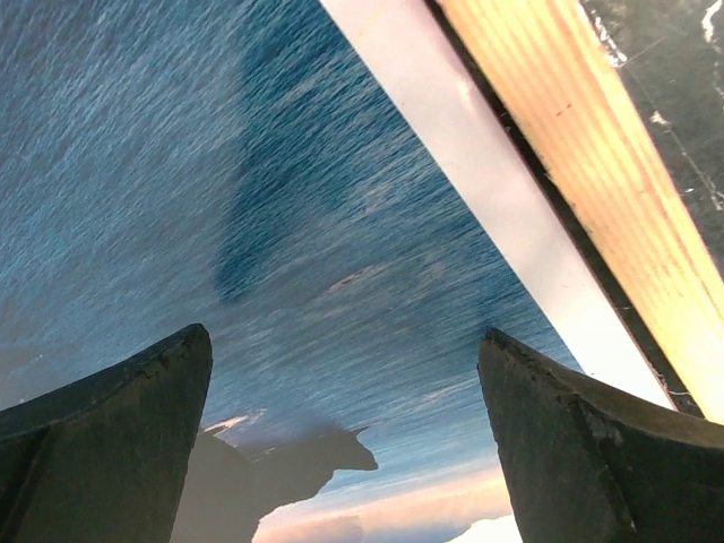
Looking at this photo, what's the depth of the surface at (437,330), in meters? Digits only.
0.152
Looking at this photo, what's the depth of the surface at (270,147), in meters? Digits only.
0.119
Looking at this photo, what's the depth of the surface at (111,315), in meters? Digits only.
0.161
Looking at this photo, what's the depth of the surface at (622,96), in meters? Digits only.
0.106
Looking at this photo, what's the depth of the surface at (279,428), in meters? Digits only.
0.193
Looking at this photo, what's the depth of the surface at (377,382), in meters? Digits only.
0.170
